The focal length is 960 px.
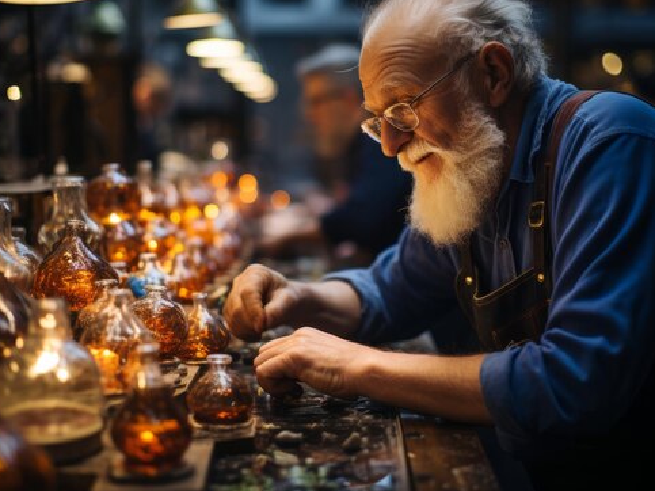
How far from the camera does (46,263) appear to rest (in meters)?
2.54

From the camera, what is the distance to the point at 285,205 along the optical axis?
969cm

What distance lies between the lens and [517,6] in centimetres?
280

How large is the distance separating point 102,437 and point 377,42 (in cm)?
140

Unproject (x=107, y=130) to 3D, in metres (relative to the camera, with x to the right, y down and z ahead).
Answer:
(-1.50, -0.78, 6.52)

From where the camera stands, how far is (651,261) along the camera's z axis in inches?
84.6

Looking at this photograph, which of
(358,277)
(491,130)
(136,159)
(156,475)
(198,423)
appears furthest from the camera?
(136,159)

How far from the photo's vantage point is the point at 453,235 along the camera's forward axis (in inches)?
113

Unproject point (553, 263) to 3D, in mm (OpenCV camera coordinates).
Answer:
(570, 46, 2400)

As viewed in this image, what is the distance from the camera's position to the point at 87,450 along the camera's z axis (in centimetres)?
185

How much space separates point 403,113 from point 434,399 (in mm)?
900

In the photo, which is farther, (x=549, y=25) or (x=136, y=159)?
(x=549, y=25)

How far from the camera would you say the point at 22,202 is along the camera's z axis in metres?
3.28

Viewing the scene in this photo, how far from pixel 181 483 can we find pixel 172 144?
10.6 metres

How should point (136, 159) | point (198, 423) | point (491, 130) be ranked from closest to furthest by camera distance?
point (198, 423)
point (491, 130)
point (136, 159)

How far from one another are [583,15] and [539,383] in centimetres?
2133

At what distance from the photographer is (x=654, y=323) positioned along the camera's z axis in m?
2.15

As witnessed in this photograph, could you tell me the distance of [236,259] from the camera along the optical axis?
4.96 meters

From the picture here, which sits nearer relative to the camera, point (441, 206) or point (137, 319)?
point (137, 319)

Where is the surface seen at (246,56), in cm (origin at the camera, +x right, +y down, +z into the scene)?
(-70, -163, 823)

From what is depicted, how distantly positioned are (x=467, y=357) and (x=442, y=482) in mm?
418

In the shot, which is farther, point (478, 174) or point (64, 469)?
point (478, 174)

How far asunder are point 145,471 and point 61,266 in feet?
2.96
